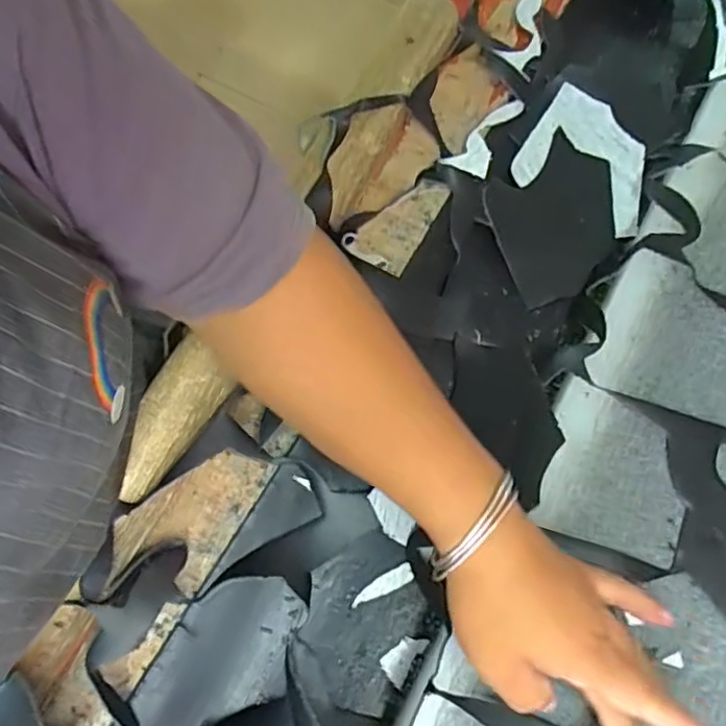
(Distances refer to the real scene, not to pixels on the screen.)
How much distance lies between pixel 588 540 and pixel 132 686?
0.29 metres

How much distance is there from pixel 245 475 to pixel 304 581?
3.08 inches

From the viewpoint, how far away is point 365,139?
1.477ft

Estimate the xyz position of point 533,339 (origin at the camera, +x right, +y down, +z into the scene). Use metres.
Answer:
(0.126, -0.017, 0.470)

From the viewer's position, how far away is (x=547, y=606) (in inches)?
12.71

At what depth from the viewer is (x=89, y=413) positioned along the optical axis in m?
0.26

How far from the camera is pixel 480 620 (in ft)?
1.06

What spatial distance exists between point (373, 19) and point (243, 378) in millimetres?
1686

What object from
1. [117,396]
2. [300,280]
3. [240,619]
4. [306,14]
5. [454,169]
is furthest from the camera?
[306,14]

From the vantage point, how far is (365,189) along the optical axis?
0.48m

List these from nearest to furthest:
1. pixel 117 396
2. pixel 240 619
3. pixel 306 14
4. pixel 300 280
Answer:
pixel 117 396, pixel 300 280, pixel 240 619, pixel 306 14

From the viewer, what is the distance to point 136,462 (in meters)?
0.39

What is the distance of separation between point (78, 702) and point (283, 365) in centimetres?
24.1

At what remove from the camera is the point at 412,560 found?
41.6 cm

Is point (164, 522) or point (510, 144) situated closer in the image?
point (164, 522)

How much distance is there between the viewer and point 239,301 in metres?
0.32

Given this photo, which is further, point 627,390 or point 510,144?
point 510,144

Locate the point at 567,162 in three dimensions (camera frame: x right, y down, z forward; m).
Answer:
(0.163, -0.159, 0.506)

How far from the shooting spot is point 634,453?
409mm

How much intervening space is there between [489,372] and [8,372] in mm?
311

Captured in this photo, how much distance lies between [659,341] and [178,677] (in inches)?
14.85

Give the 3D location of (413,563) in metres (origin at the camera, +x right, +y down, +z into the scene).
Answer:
(0.033, 0.131, 0.415)

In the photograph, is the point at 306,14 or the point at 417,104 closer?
the point at 417,104
